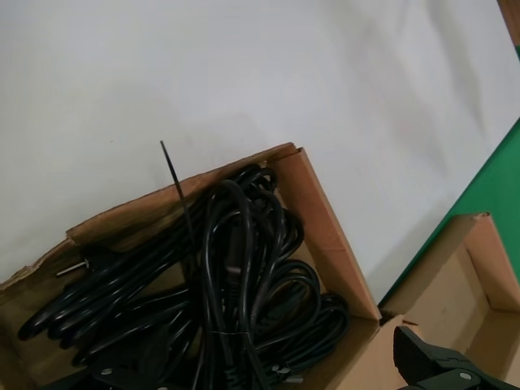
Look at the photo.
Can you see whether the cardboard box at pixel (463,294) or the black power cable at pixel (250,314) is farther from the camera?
cardboard box
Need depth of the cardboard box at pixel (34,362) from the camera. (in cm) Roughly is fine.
20
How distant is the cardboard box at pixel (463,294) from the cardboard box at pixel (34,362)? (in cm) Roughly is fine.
54
